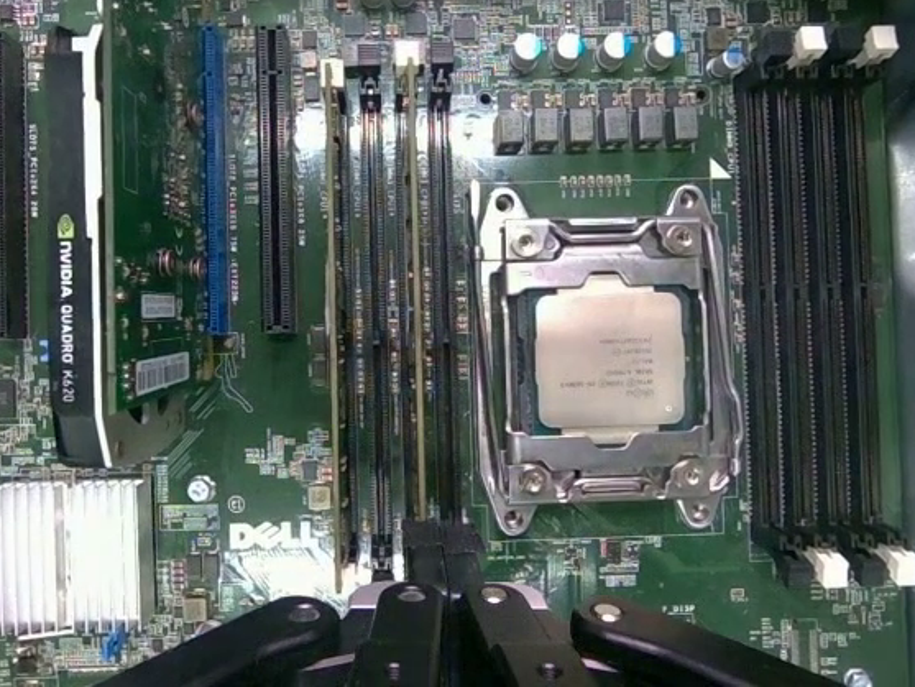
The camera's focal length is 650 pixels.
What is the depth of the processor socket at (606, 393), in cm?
19.2
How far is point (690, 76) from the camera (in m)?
0.20
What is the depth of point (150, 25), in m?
0.14
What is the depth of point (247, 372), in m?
0.20
